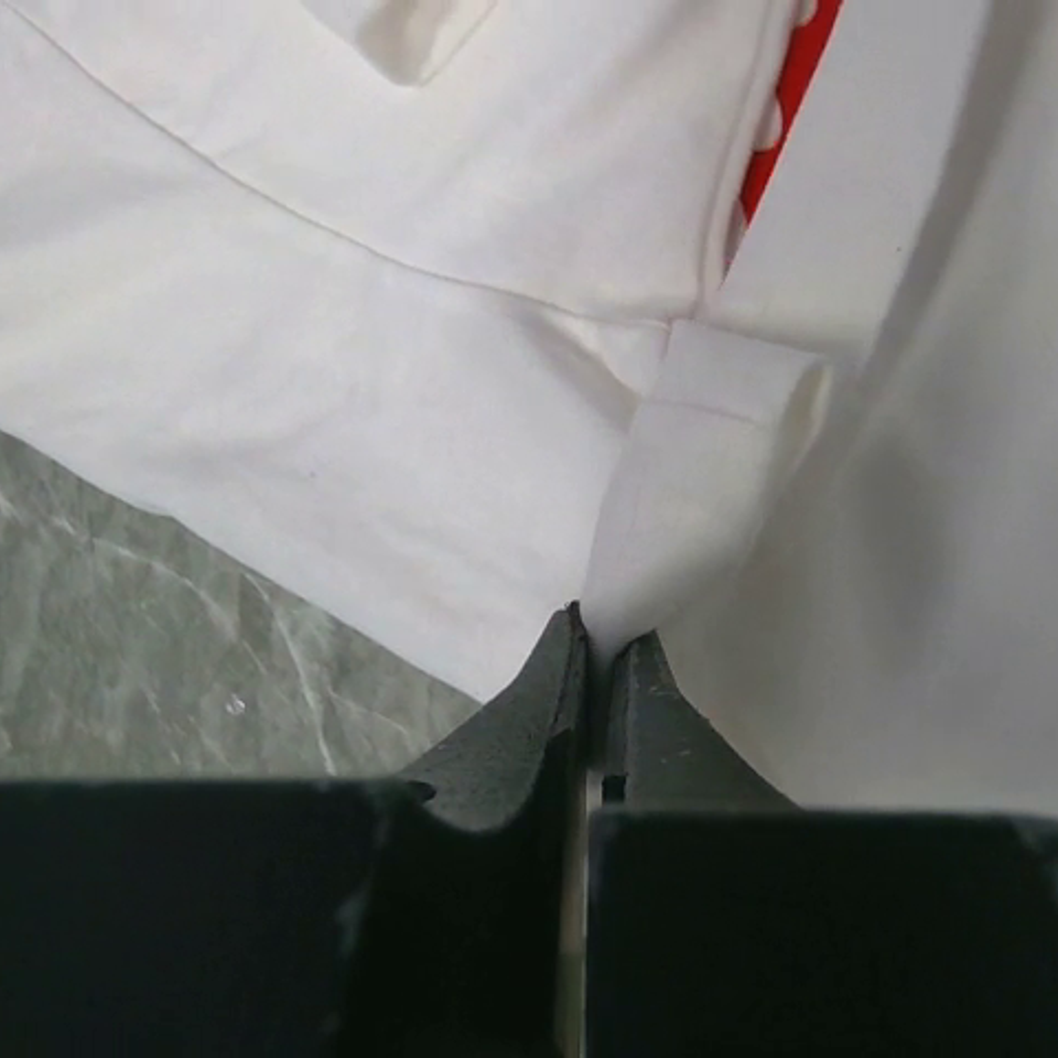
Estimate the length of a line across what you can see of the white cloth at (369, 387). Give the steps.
Physical size: about 14.5 cm
Opposite edges: (369, 62), (369, 633)
Size in the image = 633 - 62 = 571 px
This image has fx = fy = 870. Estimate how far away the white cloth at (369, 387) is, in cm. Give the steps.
Distance from the camera = focal length * physical size / size in the image = 870 * 14.5 / 571 = 22.1 cm
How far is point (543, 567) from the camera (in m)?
0.210
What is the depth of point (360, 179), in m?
0.212
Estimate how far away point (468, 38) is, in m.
0.195
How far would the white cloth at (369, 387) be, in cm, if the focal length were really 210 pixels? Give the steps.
Distance from the camera = focal length * physical size / size in the image = 210 * 14.5 / 571 = 5.3 cm
